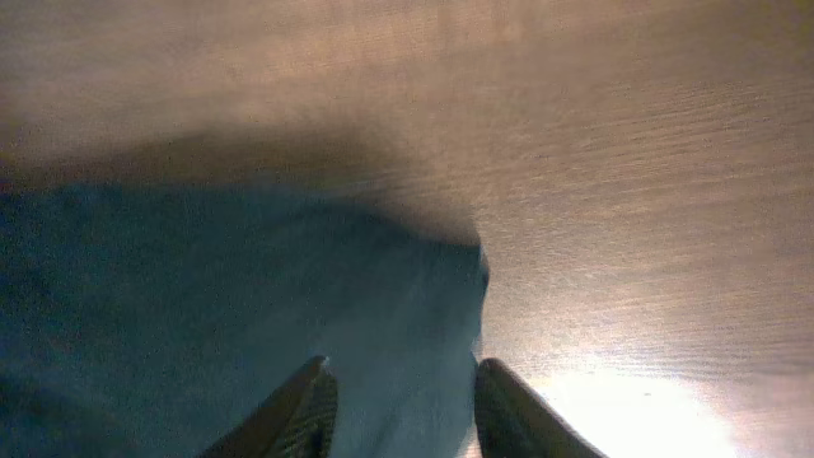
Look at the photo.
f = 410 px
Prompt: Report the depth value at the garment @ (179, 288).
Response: 30.5 cm.

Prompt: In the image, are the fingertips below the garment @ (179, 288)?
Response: Yes.

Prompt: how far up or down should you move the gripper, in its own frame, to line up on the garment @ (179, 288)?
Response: Down: 9.6 cm.

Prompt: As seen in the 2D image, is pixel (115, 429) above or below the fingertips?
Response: Below.

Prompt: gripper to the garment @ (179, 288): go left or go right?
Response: Left.

